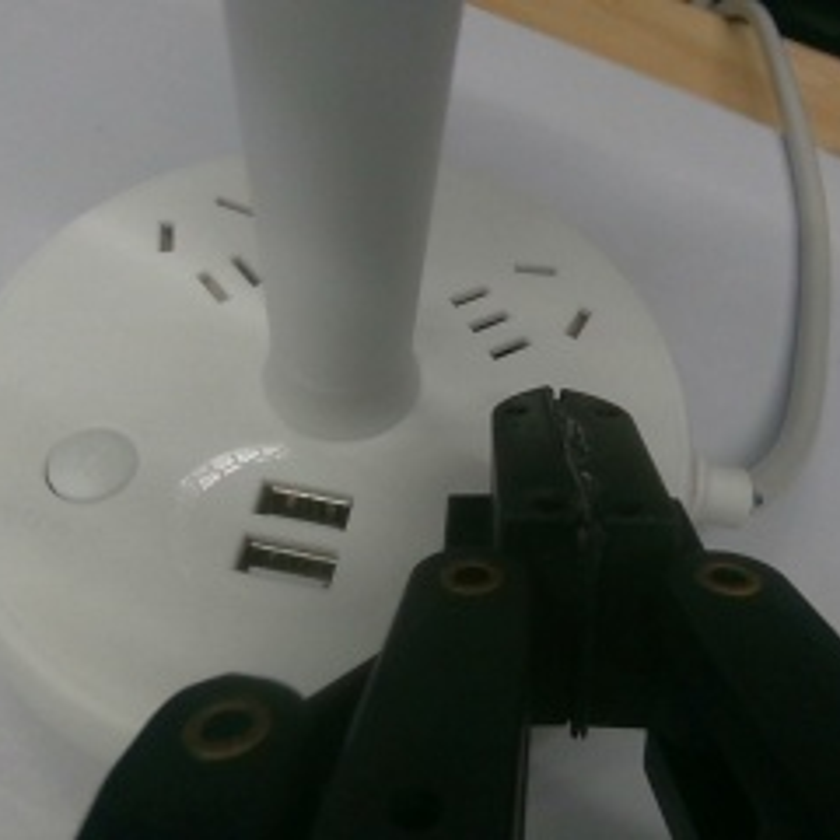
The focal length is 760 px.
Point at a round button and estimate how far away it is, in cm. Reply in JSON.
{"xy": [89, 460], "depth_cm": 10.7}
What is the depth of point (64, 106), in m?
0.188
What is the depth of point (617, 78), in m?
0.233
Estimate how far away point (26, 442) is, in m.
0.107
